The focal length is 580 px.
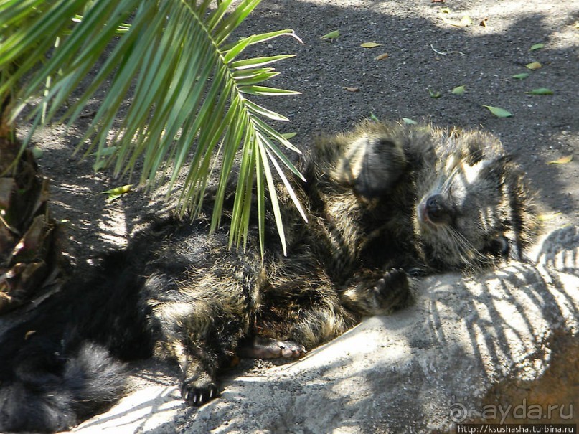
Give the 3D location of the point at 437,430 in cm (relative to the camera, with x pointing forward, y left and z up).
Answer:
(255, -65, -94)

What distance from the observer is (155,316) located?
3303mm

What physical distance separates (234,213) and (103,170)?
9.74 ft

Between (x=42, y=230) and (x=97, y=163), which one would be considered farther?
(x=42, y=230)

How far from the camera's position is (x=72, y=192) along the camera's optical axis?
457 cm

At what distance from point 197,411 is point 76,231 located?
2074 millimetres

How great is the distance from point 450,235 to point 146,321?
6.62 ft

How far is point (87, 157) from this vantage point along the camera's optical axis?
16.0 feet

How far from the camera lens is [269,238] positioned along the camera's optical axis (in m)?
3.70

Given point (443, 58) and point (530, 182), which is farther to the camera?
point (443, 58)

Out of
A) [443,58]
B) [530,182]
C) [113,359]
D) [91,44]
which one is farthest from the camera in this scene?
[443,58]

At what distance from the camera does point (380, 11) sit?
682cm

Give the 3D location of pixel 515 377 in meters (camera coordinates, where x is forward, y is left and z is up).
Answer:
(2.70, -1.06, -0.75)

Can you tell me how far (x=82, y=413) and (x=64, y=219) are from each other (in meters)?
1.83

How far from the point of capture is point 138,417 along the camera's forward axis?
8.91 ft

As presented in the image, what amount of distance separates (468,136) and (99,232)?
280 cm

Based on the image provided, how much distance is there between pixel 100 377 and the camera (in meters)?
2.99

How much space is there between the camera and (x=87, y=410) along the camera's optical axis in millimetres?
2904

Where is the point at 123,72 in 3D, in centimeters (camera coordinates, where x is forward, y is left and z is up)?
(174, 50, 44)

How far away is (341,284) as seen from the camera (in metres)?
3.74

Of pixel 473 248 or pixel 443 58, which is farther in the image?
pixel 443 58

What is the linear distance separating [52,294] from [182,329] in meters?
0.86

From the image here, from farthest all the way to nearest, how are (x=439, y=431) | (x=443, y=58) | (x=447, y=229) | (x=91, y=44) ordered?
1. (x=443, y=58)
2. (x=447, y=229)
3. (x=439, y=431)
4. (x=91, y=44)
